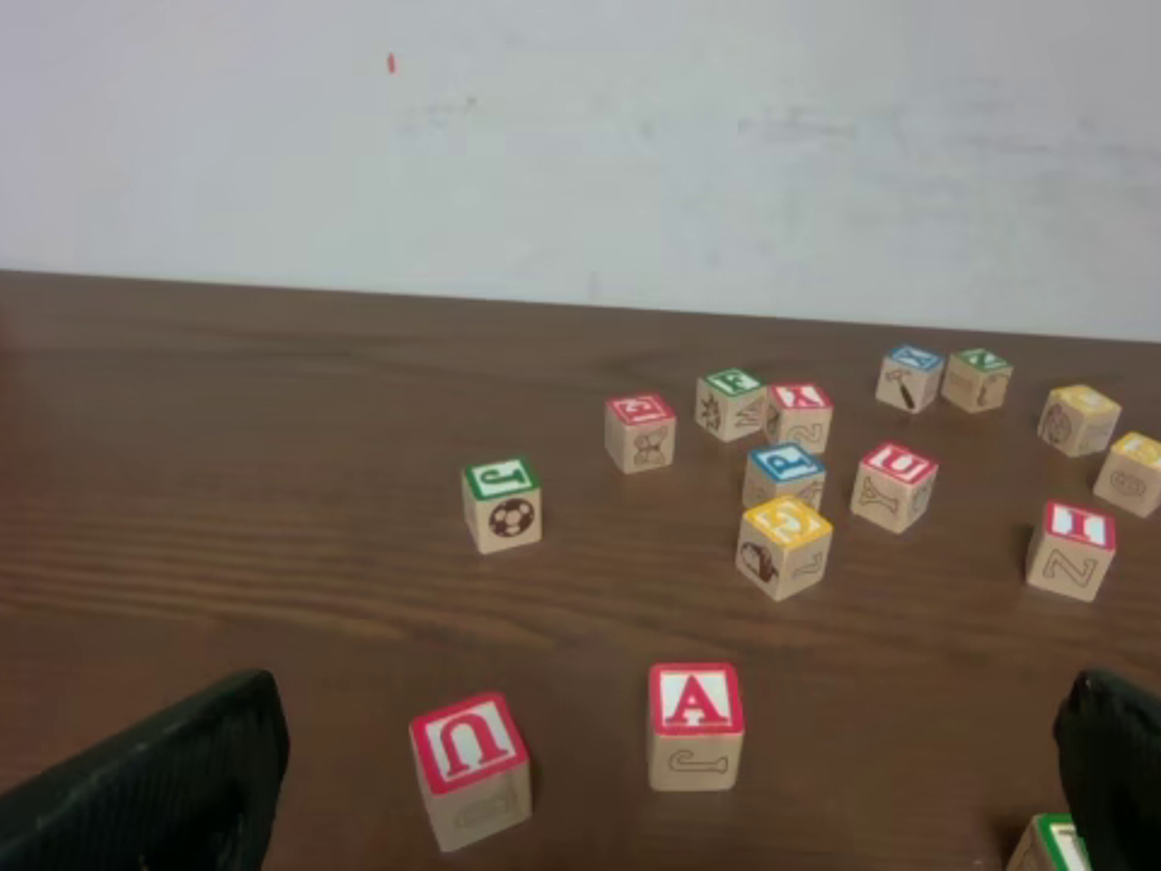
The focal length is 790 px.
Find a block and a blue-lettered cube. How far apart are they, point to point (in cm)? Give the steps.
Block: pixel (470, 751), depth: about 24.1 cm
Blue-lettered cube: pixel (787, 473), depth: about 37.7 cm
Offset in the image plane: about 14.2 cm
Depth offset = 37.7 - 24.1 = 13.6 cm
Distance = sqrt(offset in the image plane^2 + depth offset^2) = sqrt(14.2^2 + 13.6^2) = 19.7 cm
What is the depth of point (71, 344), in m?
0.518
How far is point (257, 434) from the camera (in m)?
0.440
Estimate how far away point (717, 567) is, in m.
0.366
